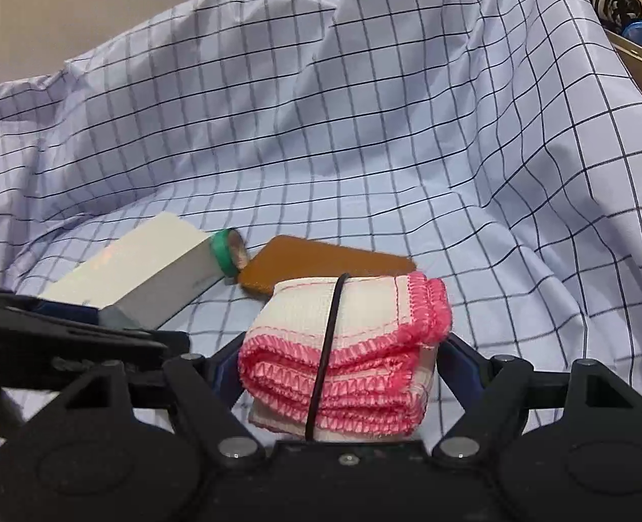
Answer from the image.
I wonder if the flat brown case seen at 321,262 is further away from the camera than point 124,115. (Y/N)
N

Tell me if the long white box seen at 138,278 is nearer to the camera than 200 mm. (Y/N)
N

In this picture, how far from the camera is point 125,62? In millimetres, please.
Around 407 mm.

Of point 274,331 and point 501,5, which lies nearer to the camera?
Point 274,331, it seems.

distance from the long white box seen at 138,278 to the flat brown case seen at 321,262? In millimetres, please.
It's about 165 mm.

